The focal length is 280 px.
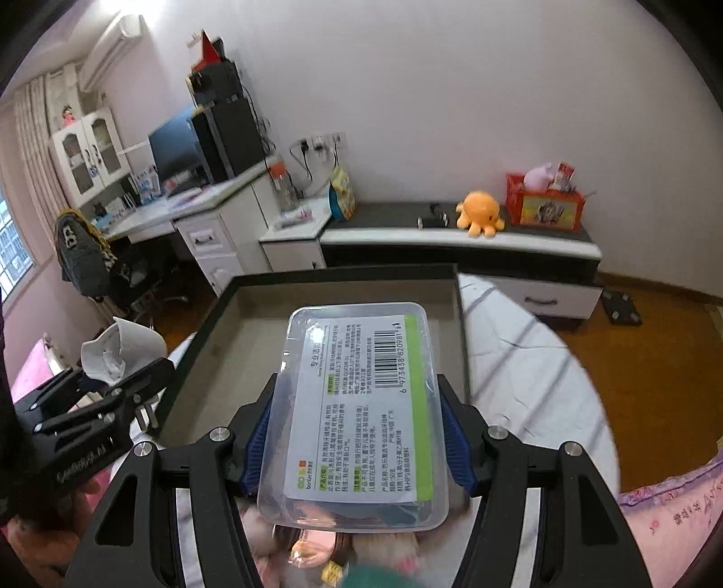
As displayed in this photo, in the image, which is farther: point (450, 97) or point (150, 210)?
point (150, 210)

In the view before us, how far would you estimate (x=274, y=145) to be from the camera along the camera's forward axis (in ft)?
3.981

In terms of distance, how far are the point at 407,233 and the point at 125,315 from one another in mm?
2288

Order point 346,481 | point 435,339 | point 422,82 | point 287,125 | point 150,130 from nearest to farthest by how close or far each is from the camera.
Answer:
point 346,481 < point 435,339 < point 422,82 < point 287,125 < point 150,130

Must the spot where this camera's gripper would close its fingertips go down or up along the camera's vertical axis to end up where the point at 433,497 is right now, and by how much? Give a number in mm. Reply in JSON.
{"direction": "down", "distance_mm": 20}

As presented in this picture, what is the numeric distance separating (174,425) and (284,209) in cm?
127.7

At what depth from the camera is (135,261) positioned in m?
1.351

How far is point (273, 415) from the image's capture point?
91 millimetres

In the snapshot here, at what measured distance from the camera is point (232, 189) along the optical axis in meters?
0.984

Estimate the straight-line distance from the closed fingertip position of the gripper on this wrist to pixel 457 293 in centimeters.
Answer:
16.9

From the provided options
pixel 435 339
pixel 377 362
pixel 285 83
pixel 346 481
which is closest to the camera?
pixel 346 481

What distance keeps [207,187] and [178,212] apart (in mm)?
212

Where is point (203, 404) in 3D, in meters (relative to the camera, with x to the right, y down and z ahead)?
(-0.173, 0.106, 0.268)

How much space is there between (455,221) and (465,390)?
3.262 ft

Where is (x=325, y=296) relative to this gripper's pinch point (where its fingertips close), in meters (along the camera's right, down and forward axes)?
(-0.039, -0.053, 0.204)

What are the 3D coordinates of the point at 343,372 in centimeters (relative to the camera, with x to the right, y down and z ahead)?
(-0.5, 2.3, 10.2)

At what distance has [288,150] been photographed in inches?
47.75

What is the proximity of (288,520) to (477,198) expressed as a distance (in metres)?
1.072

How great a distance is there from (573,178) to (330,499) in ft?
4.791

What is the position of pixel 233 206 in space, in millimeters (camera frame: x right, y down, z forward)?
(-509, -430, 1017)

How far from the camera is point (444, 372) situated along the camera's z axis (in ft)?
0.812

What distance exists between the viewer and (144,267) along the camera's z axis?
1.391 m

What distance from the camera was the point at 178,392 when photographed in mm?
241

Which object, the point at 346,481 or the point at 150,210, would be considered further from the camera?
the point at 150,210

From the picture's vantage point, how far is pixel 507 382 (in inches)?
8.89

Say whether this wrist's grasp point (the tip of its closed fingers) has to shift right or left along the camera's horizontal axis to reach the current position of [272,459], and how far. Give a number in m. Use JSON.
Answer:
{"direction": "left", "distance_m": 0.029}

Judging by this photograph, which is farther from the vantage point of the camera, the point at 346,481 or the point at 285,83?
the point at 285,83
